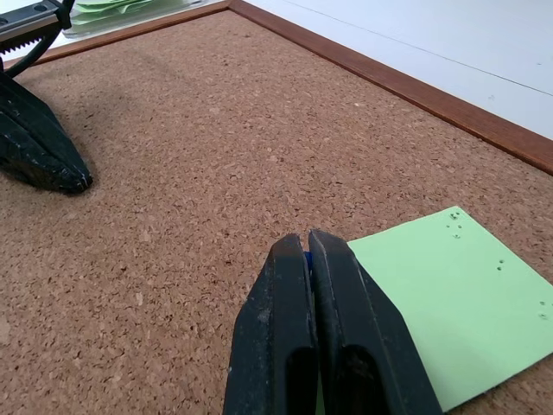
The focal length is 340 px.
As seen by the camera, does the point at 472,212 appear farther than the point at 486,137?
No

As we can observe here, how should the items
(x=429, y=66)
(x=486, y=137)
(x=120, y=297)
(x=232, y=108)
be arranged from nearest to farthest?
(x=120, y=297) → (x=486, y=137) → (x=232, y=108) → (x=429, y=66)

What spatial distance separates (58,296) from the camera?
0.358ft

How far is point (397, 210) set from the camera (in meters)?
0.123

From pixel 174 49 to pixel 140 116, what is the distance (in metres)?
0.085

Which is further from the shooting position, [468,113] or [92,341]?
[468,113]

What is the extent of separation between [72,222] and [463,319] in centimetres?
13.7

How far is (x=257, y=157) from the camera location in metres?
0.149

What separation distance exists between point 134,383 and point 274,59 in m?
0.192

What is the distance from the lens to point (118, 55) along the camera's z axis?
0.239 meters

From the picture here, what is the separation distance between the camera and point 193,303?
104 mm

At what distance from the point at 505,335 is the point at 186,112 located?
163 millimetres

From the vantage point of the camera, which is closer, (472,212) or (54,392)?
(54,392)

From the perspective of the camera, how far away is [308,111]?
0.170 meters

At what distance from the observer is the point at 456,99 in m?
0.165

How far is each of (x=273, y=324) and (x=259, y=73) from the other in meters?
0.174

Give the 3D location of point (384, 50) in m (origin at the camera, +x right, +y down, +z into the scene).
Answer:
(0.077, -0.108, 0.233)

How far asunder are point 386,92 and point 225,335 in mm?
147

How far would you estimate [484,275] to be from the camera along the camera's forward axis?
10.1 cm

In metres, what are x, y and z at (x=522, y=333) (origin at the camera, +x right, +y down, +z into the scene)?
(0.064, 0.032, 0.086)

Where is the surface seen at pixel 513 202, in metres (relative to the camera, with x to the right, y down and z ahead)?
(0.087, -0.002, 0.121)

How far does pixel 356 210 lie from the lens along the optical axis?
0.124 meters

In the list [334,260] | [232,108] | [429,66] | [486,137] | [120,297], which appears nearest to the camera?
[334,260]
